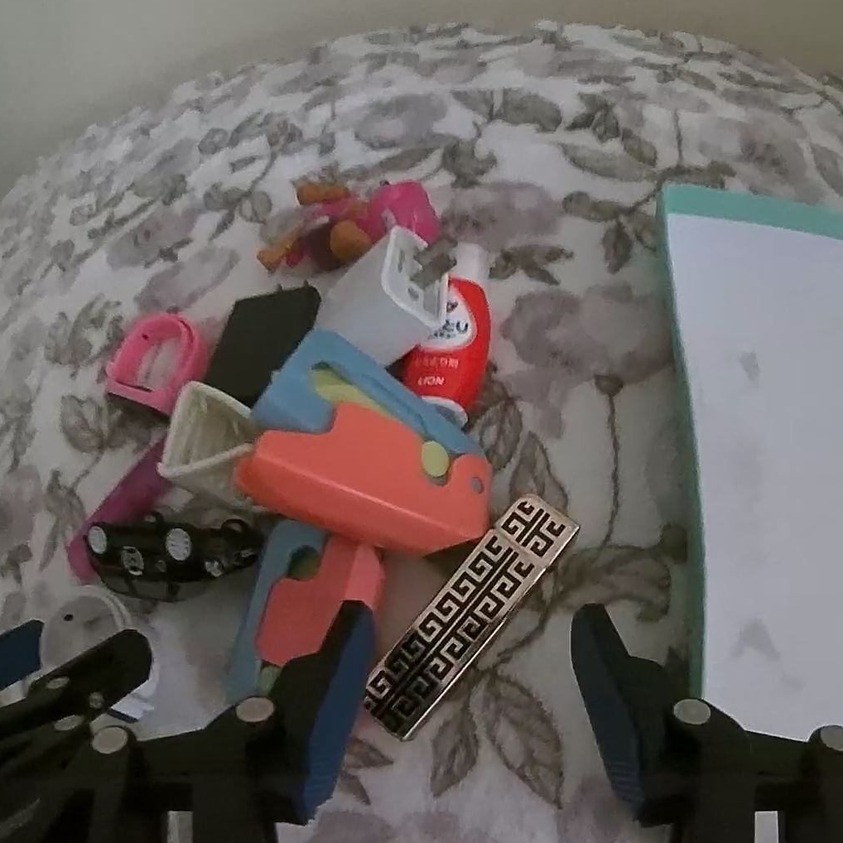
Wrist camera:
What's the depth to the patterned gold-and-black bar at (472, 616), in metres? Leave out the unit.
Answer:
0.134
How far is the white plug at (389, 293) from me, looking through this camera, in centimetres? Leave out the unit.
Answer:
14.1
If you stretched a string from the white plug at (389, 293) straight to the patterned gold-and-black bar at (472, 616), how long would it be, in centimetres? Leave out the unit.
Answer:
9.4
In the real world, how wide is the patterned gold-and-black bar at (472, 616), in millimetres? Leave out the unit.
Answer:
21
